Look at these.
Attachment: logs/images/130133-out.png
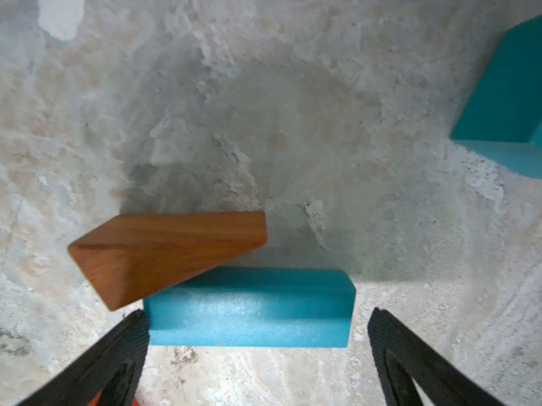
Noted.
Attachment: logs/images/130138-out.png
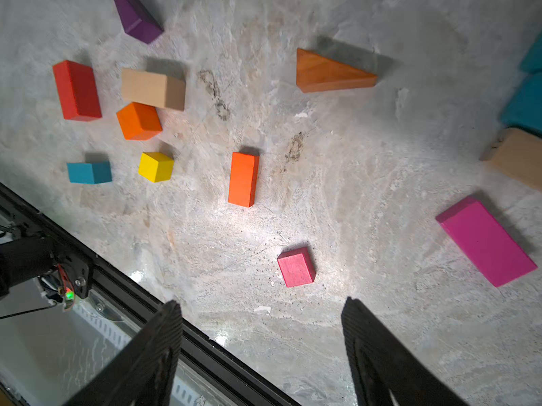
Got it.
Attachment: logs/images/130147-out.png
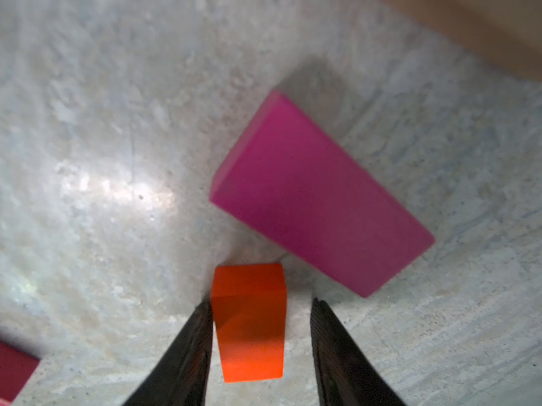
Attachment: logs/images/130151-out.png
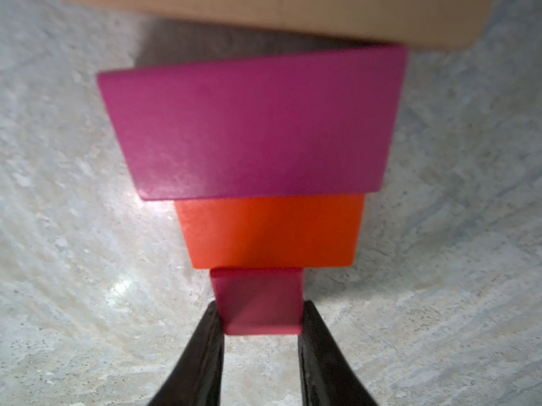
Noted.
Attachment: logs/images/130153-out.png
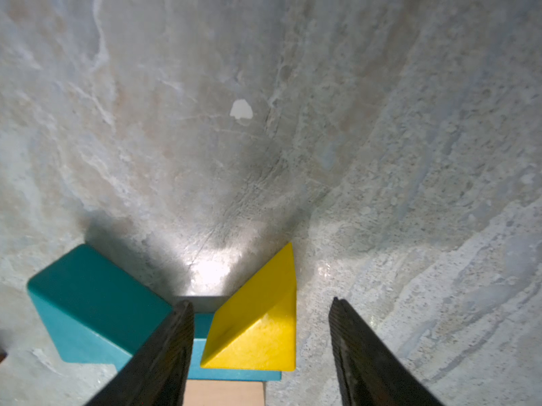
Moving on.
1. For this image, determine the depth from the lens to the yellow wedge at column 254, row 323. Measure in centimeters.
8.7
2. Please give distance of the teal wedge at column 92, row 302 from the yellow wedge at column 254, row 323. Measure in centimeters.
6.7
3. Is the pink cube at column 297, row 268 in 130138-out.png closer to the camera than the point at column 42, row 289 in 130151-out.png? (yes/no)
no
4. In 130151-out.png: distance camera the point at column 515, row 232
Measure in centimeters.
8.7
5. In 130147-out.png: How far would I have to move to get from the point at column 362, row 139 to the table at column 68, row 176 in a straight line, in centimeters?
8.6
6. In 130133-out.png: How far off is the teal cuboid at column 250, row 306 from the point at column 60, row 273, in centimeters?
8.8
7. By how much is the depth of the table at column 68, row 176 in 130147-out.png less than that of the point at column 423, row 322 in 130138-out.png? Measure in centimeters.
15.4
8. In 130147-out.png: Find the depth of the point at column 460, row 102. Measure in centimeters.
7.0
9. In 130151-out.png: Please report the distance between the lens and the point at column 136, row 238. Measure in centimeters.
8.2
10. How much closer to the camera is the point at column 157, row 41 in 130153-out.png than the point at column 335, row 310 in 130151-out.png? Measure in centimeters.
2.5
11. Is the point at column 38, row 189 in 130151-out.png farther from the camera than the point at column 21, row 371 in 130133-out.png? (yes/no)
no
